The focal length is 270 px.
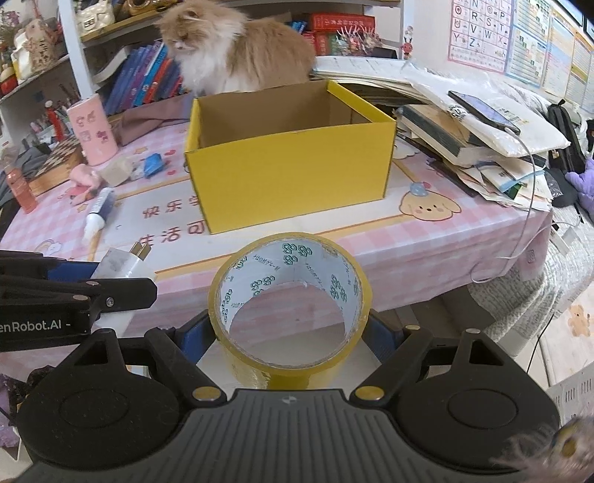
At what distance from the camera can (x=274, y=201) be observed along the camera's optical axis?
0.338 metres

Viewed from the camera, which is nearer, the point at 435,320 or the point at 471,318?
the point at 471,318

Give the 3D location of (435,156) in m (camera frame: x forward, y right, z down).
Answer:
(0.452, 0.281, -0.172)

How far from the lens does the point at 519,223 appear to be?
35.6 centimetres

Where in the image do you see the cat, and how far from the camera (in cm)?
(238, 45), 46.1 cm

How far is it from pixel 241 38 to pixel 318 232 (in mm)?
451

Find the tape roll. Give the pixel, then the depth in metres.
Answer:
(290, 305), 0.338 metres

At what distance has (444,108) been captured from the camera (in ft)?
1.166

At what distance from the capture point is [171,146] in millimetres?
547

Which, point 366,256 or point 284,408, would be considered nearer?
point 284,408

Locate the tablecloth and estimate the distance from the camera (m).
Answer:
(427, 256), 0.348 m

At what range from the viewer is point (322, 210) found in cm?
36.6

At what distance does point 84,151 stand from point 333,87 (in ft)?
1.913

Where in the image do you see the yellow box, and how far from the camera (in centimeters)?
[293,164], 30.4 centimeters

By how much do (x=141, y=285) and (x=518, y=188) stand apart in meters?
0.544

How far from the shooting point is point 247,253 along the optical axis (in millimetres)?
145

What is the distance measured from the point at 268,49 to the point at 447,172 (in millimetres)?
429

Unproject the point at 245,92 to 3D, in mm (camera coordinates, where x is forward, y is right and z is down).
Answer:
(421, -71, -265)

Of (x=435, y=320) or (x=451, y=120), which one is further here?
(x=435, y=320)

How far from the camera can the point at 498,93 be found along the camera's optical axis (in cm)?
45.1

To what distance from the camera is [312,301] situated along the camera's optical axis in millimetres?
343
